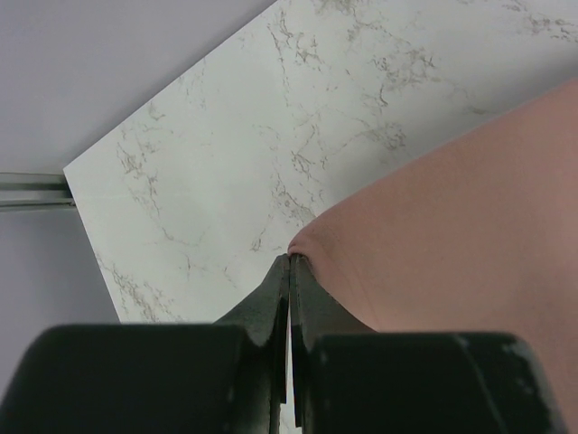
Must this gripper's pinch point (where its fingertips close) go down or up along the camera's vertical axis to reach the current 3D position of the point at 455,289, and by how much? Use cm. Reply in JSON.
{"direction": "down", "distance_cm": 2.3}

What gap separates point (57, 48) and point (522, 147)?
0.942 ft

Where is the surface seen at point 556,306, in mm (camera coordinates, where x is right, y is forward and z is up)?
(144, 192, -48)

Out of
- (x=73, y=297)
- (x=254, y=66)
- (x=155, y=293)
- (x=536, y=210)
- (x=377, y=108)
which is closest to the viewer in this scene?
(x=536, y=210)

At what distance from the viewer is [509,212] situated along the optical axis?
19.0 centimetres

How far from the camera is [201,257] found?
1.007ft

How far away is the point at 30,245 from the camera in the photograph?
1.174 ft

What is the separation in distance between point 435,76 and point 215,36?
17.1 centimetres

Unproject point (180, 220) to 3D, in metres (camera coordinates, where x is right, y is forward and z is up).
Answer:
(-0.101, 0.313, -0.002)

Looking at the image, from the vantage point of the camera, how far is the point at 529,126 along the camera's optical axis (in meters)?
0.183

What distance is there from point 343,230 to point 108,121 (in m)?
0.261

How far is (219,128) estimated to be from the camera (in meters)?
0.290

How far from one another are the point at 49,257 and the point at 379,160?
0.350 m

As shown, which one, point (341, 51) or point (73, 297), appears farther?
point (73, 297)

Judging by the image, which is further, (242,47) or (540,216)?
(242,47)

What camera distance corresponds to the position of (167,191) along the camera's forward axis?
0.316 metres

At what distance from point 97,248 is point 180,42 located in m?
0.216

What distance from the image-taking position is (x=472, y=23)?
215mm

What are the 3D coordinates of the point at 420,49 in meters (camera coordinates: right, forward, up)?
(0.082, 0.227, 0.109)

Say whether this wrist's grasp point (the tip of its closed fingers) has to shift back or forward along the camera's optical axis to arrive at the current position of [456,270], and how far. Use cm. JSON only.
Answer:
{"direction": "forward", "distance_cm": 5.2}

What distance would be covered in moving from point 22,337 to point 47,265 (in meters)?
0.075

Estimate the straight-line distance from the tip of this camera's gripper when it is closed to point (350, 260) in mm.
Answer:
61

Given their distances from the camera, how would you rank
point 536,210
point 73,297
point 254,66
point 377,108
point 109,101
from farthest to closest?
1. point 73,297
2. point 109,101
3. point 254,66
4. point 377,108
5. point 536,210

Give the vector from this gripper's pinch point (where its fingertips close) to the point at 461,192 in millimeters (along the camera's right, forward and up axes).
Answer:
(94, 44, 33)

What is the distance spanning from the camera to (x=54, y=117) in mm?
292

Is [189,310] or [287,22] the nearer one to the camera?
[287,22]

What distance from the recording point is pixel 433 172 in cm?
19.4
